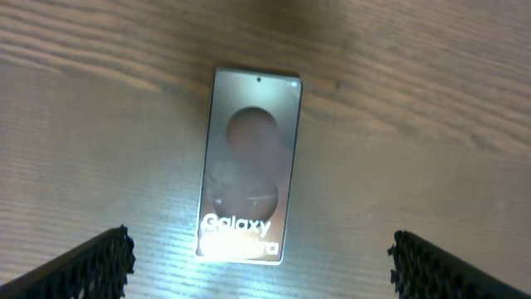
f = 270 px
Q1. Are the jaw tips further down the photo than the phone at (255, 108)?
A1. Yes.

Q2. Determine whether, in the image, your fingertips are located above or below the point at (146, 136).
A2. The fingertips appear below the point at (146, 136) in the image.

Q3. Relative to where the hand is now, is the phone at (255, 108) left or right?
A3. The lateral correction needed for the phone at (255, 108) is to the left.

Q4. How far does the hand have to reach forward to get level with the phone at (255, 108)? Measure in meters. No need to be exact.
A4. The remaining forward travel before the fingers are even with the phone at (255, 108) is 0.15m.

